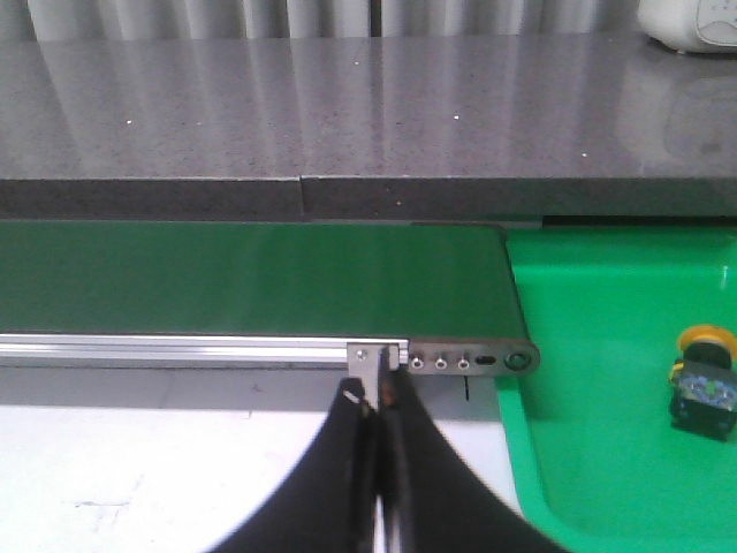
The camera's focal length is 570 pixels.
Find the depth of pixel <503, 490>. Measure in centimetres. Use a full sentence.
In camera coordinates, pixel <503, 490> has a depth of 34.2 centimeters.
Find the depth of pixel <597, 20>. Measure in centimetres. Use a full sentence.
In camera coordinates, pixel <597, 20> has a depth of 102.9 centimeters.
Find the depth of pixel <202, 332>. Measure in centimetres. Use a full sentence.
In camera coordinates, pixel <202, 332> has a depth of 37.3 centimeters.
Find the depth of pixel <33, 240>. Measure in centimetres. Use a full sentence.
In camera coordinates, pixel <33, 240> has a depth of 48.1 centimeters.
